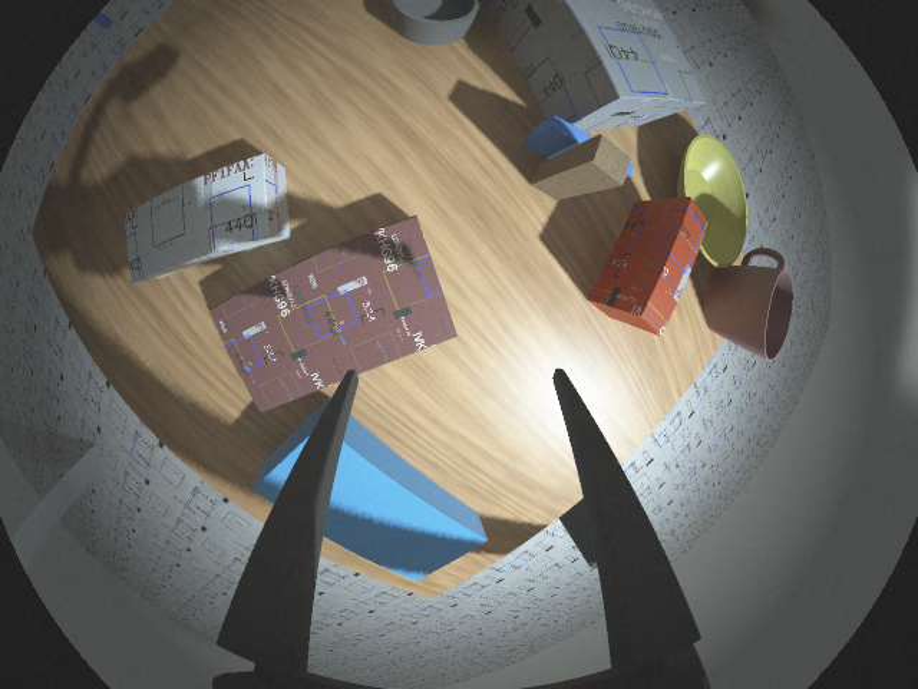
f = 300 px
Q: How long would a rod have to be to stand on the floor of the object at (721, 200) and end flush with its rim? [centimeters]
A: 3.0
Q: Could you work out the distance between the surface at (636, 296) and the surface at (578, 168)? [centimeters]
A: 9.1
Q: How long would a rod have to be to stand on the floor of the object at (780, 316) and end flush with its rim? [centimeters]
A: 8.4
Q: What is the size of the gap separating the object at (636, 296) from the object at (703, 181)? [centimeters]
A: 1.1
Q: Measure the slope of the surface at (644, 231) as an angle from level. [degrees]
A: 90
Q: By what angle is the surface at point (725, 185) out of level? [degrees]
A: 45
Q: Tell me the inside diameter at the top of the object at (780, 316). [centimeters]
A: 9.3
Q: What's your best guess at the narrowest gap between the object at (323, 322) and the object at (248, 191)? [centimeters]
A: 1.9
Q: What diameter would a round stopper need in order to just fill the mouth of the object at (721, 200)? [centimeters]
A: 12.4
